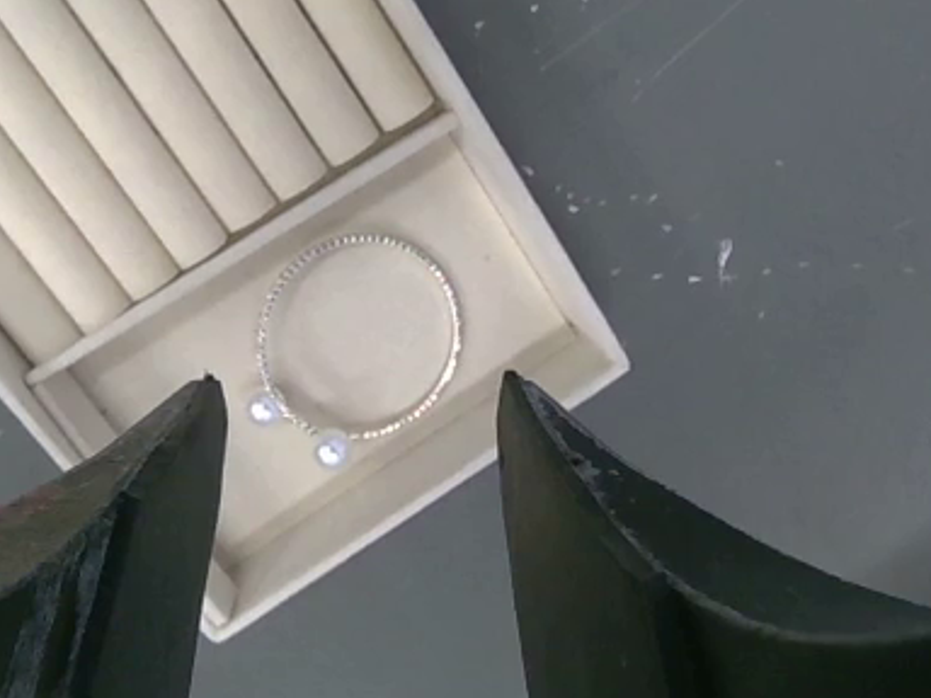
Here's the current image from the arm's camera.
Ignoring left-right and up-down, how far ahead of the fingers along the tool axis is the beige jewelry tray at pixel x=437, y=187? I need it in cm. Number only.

10.0

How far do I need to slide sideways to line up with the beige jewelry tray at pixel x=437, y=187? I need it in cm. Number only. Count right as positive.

1.8

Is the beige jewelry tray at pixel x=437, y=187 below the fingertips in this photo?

no

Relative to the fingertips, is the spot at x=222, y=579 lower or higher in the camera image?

lower

